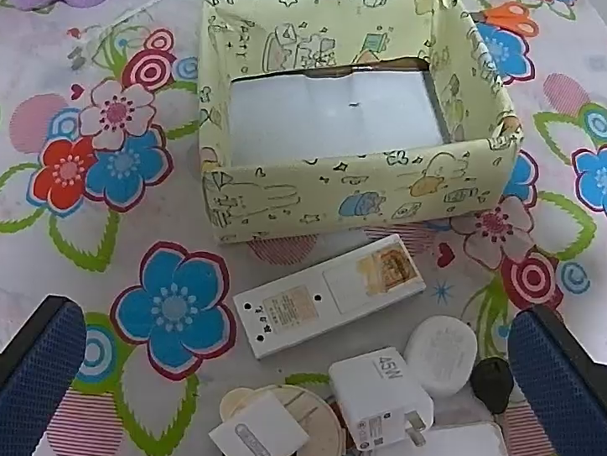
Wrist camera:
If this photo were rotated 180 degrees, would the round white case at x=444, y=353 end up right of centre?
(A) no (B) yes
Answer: A
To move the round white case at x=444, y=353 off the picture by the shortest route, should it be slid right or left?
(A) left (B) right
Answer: B
